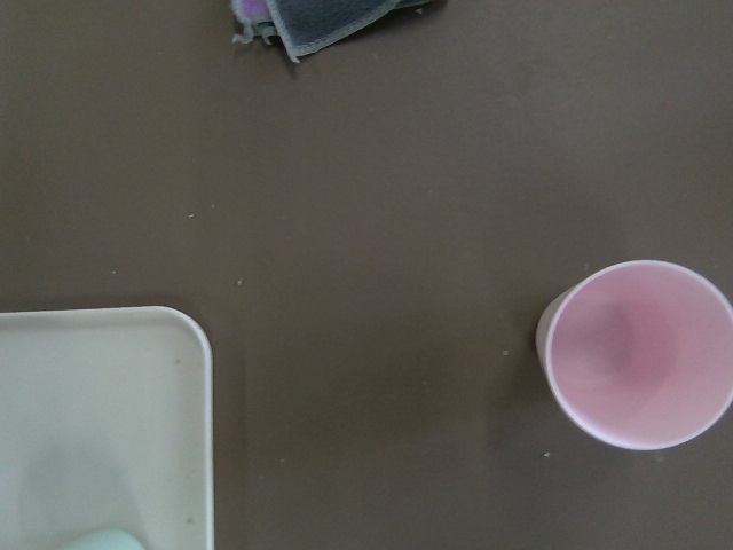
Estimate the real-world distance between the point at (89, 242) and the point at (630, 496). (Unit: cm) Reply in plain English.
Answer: Just about 35.7cm.
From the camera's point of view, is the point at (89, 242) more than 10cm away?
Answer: Yes.
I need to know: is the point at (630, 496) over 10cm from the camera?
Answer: Yes.
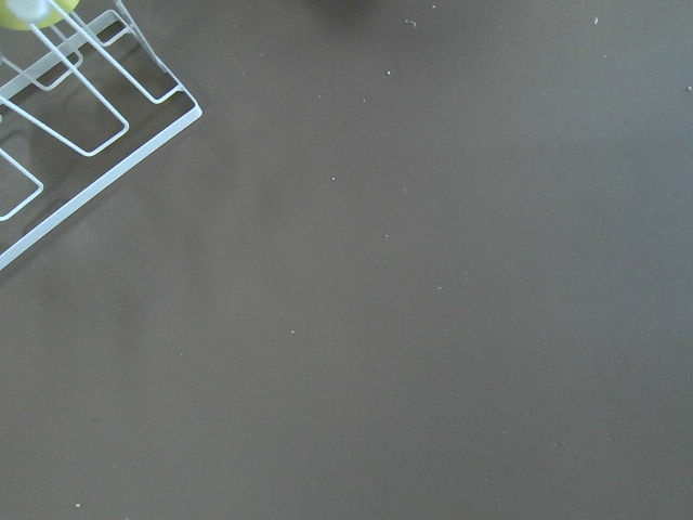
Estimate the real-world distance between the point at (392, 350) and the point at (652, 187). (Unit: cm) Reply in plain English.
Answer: Just about 25.6cm.
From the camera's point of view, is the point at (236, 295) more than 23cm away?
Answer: Yes.
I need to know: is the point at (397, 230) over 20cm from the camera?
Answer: Yes.
